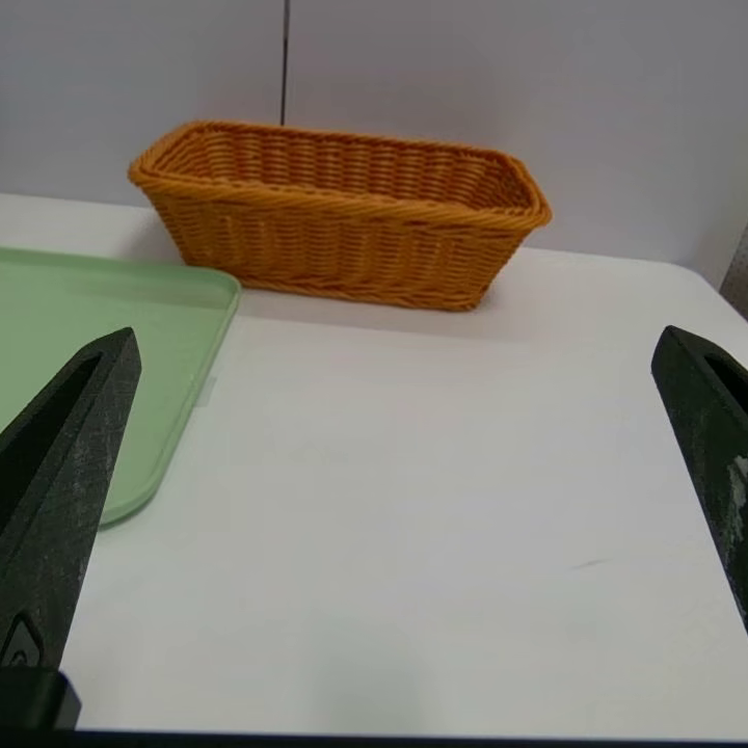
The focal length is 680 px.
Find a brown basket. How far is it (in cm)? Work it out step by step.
Pixel: (327, 214)
Edge pixels: (148, 195), (526, 235)
Size in the image = sqrt((526 - 148)^2 + (235 - 195)^2) = 380 px
Real size ≈ 25.3 cm
Depth = focal length * real size / size in the image = 680 * 25.3 / 380 = 45.3 cm
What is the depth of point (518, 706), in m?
0.24
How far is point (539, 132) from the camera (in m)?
0.59
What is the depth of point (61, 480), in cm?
8.5
